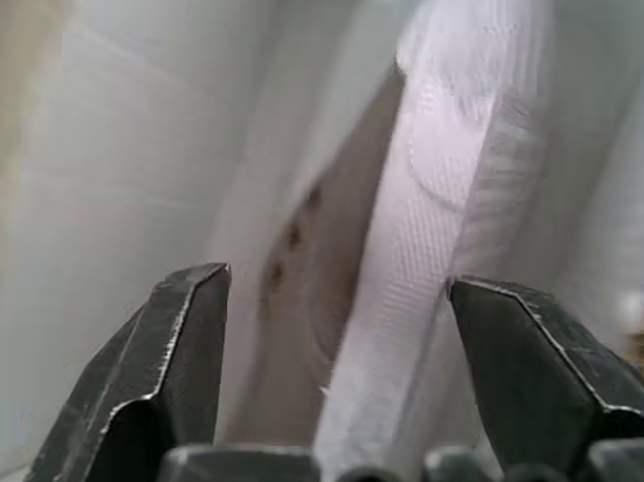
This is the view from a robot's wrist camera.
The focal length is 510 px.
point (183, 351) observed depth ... 7 centimetres
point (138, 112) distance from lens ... 17 centimetres
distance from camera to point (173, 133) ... 19 centimetres
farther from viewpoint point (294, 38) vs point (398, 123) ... point (294, 38)
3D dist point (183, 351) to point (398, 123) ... 6 centimetres
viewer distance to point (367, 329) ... 11 centimetres
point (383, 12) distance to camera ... 21 centimetres
